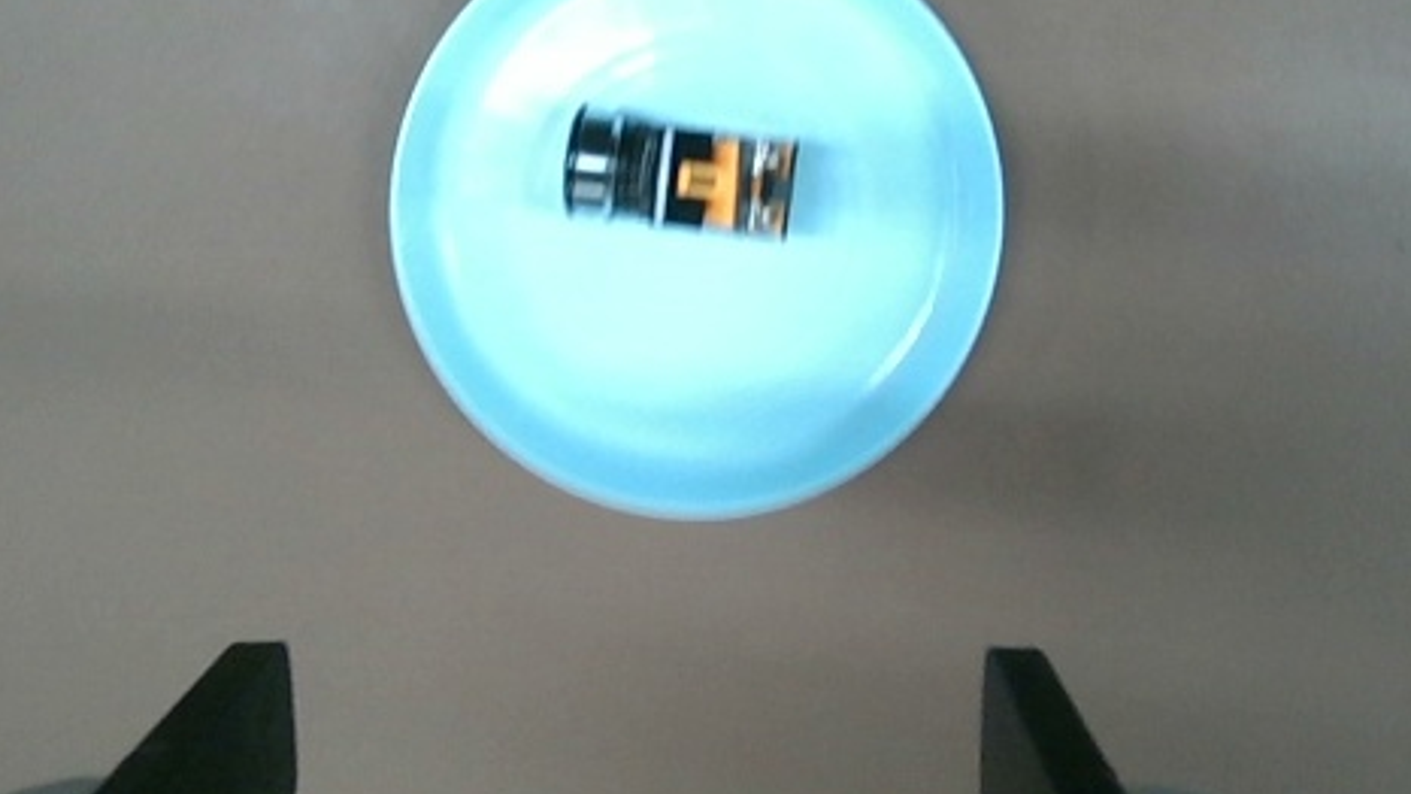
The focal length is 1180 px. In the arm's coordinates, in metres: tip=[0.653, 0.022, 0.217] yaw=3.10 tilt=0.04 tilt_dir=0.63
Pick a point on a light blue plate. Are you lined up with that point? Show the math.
Light blue plate: at (679, 374)
Where the gripper would land: (700, 388)
Offset right in the image ≈ -0.006 m
Offset up in the image ≈ 0.005 m
Image right, in the arm's axes = (cos(yaw), sin(yaw)) = (cos(3.10), sin(3.10)) = (-0.999, 0.042)
Image up, in the arm's axes = (-sin(yaw), cos(yaw)) = (-0.042, -0.999)
Move = offset right · image right + offset up · image up = -0.006 · (-0.999, 0.042) + 0.005 · (-0.042, -0.999) = (0.006, -0.005) m
Target = tip + move = (0.653, 0.022) + (0.006, -0.005) = (0.659, 0.017) m
Distance to move = √(0.006² + (-0.005)²) = 0.008 m
Lined up (within 0.02 m)? 0.008 < 0.02, so yes
